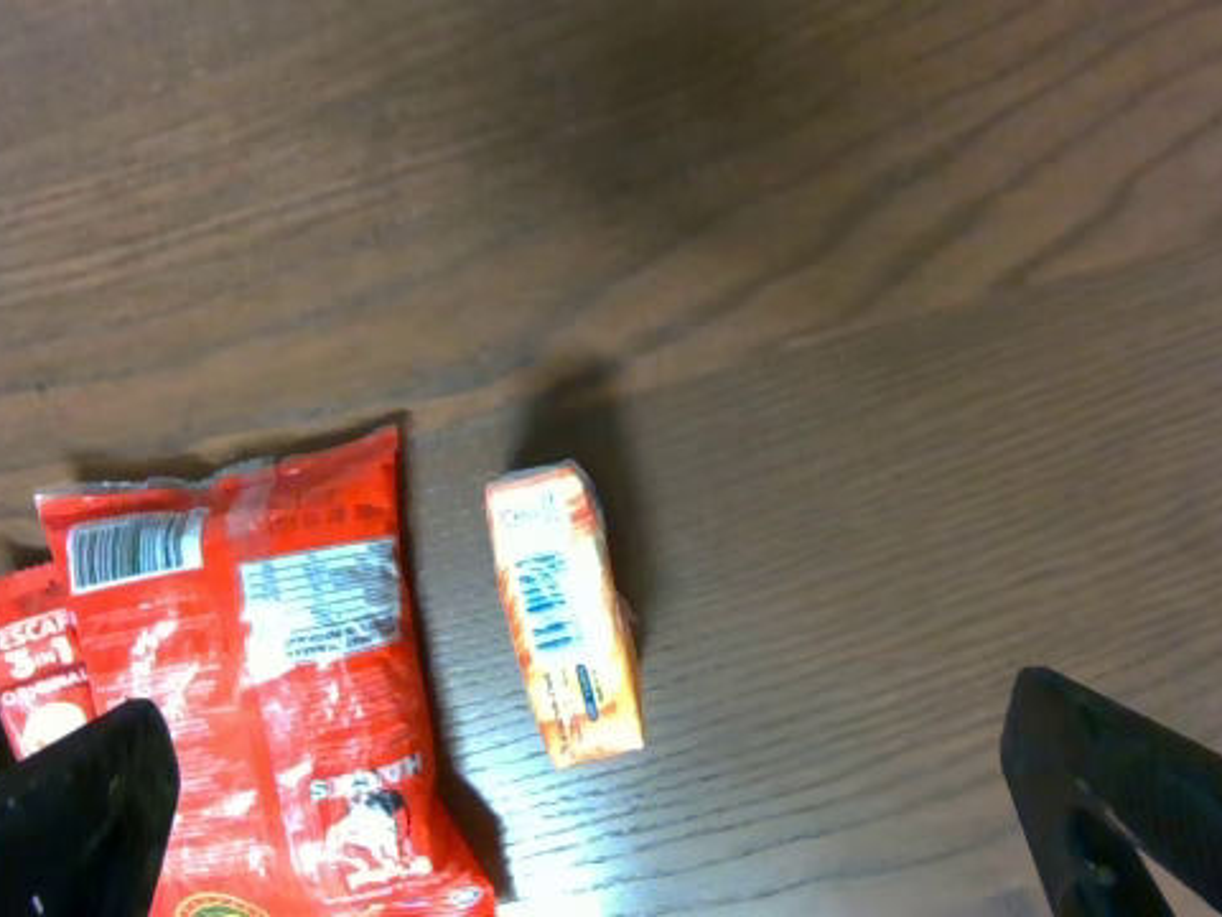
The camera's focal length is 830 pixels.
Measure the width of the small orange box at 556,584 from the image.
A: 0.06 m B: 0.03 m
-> B
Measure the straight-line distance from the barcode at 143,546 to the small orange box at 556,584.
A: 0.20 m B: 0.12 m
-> B
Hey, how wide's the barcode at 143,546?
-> 0.02 m
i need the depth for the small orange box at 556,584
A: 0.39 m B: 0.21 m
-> B
